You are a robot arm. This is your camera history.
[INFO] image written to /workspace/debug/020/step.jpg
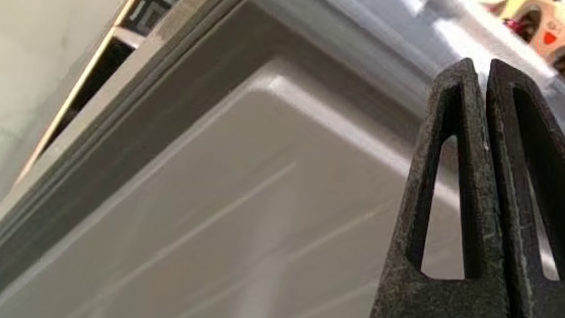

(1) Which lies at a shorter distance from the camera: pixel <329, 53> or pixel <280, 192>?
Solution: Pixel <329, 53>.
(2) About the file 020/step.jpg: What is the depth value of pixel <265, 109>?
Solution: 31.4 cm.
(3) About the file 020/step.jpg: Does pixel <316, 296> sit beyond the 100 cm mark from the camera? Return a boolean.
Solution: False
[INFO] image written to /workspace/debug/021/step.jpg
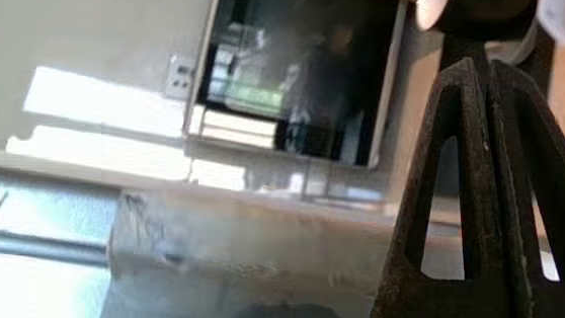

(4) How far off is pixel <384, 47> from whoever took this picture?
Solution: 100.4 cm.
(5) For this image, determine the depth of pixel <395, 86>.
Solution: 101.4 cm.
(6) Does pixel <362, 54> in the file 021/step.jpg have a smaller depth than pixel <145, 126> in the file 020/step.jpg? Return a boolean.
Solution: False
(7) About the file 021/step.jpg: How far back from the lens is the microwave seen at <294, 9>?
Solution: 98.2 cm.
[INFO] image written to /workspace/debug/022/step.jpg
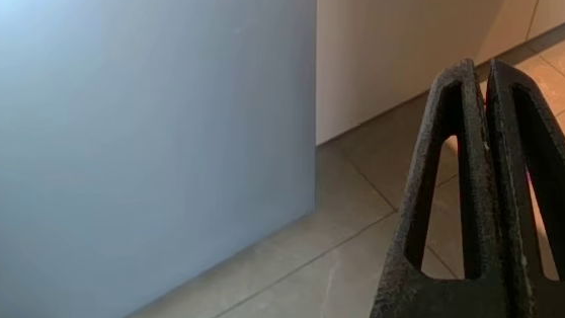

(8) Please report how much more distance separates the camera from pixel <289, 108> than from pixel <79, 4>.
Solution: 29.4 cm.
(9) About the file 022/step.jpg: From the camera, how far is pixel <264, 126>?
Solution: 103.1 cm.
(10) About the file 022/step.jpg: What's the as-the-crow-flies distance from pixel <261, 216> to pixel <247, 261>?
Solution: 10.8 cm.
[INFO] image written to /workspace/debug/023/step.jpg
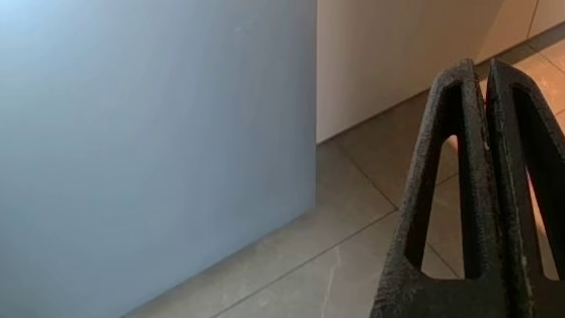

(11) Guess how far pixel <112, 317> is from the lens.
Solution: 115.0 cm.
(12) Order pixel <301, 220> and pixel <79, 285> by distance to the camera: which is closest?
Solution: Pixel <79, 285>.
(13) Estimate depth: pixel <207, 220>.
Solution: 111.1 cm.
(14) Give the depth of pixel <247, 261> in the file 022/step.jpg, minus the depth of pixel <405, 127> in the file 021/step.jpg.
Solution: 31.9 cm.
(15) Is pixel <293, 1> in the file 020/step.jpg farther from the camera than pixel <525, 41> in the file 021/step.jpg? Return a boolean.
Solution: False
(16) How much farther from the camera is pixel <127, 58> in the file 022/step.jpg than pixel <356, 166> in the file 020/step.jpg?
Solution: 48.4 cm.
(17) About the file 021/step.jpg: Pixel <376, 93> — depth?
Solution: 101.3 cm.
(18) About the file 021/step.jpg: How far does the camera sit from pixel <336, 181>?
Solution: 102.9 cm.
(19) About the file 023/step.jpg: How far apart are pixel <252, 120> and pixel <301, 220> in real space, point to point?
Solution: 34.2 cm.
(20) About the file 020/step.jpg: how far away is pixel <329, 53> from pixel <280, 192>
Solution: 10.4 cm.
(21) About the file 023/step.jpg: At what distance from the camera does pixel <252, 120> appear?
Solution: 100.6 cm.
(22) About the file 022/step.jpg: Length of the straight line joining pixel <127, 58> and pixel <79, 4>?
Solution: 9.5 cm.
